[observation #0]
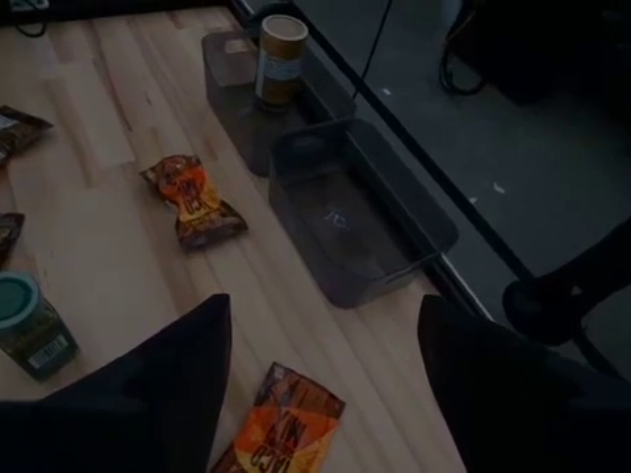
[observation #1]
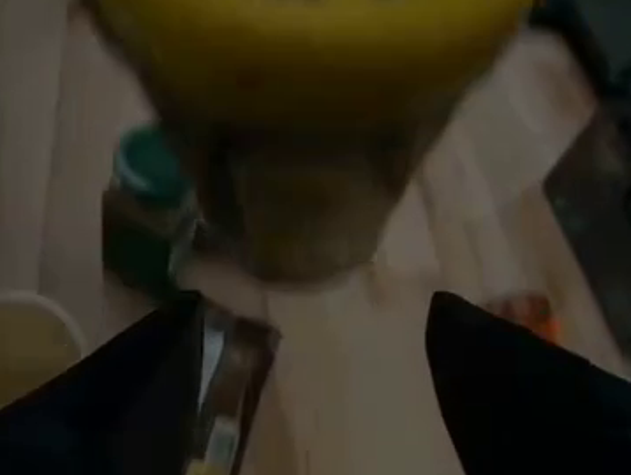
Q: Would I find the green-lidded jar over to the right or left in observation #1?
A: left
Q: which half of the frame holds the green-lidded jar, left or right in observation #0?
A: left
